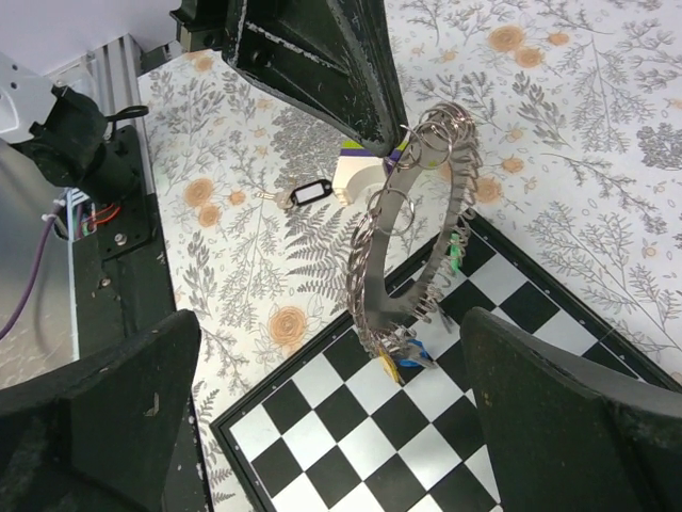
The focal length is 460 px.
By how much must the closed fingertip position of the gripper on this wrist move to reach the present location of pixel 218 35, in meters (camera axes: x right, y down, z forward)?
(-0.050, -0.117, 0.052)

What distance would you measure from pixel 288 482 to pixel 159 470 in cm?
29.6

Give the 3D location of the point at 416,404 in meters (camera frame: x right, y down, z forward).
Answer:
(0.061, 0.122, 0.378)

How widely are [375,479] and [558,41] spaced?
49.4cm

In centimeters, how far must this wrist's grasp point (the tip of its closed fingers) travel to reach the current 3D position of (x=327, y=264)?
32.6

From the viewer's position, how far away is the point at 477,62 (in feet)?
1.749

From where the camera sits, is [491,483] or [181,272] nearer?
[491,483]

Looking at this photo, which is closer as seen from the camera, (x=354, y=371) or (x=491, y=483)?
(x=491, y=483)

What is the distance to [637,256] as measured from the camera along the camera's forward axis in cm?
40.2

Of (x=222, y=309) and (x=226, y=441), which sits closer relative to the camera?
(x=226, y=441)

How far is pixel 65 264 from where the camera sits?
56.6cm

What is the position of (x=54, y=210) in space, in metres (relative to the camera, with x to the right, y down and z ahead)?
(-0.381, -0.060, 0.603)

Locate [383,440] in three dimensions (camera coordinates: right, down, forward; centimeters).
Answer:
(3.4, 15.0, 37.3)

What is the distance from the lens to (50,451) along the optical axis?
0.071 metres

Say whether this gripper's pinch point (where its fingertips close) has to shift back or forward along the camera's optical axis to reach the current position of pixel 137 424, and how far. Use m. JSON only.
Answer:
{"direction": "back", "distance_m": 0.048}

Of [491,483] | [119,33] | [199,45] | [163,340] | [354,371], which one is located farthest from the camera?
[119,33]

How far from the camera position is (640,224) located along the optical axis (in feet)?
1.353

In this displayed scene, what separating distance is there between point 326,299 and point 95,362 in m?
0.365

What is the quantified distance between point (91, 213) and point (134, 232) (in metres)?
0.088

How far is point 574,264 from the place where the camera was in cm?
41.3

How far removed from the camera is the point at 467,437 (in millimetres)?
358

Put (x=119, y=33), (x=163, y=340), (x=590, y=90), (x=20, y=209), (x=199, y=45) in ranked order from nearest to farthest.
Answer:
(x=163, y=340), (x=199, y=45), (x=590, y=90), (x=20, y=209), (x=119, y=33)

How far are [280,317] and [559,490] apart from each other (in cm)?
39.1

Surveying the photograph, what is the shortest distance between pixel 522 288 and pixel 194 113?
0.472 metres

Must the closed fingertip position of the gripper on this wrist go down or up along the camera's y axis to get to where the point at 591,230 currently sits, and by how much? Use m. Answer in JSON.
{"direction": "up", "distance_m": 0.043}

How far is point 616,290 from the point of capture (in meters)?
0.395

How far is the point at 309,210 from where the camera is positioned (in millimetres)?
507
